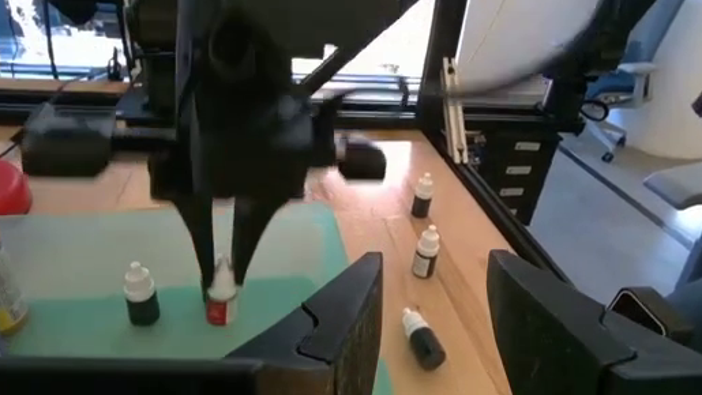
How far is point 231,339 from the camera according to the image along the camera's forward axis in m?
0.313

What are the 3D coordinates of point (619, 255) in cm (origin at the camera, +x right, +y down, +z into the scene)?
(114.0, 24.6, 179.1)

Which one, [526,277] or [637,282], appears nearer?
[526,277]

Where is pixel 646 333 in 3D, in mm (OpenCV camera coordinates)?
(44, 20, 62)

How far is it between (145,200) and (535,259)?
1.259ft

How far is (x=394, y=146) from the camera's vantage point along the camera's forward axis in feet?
2.013

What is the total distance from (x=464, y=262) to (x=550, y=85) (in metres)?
0.440

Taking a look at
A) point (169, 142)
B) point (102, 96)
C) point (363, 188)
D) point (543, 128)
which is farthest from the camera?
point (543, 128)

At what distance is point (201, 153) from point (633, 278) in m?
1.915

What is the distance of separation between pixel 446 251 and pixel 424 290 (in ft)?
0.208

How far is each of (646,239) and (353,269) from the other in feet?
7.485

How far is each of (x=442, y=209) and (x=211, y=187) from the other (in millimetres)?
338

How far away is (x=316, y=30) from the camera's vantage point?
0.524 ft

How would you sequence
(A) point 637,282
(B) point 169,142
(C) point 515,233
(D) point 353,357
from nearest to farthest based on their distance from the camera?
(D) point 353,357
(B) point 169,142
(C) point 515,233
(A) point 637,282

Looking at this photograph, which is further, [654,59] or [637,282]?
[654,59]

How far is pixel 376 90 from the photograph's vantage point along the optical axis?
67.7cm

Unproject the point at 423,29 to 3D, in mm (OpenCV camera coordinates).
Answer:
(105, -243, 628)

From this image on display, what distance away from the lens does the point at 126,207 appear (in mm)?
433

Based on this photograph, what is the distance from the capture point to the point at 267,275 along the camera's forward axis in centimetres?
37.1

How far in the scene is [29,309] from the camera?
32.2cm

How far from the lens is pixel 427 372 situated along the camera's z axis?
0.301m

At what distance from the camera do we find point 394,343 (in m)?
0.321

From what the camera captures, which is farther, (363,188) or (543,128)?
(543,128)
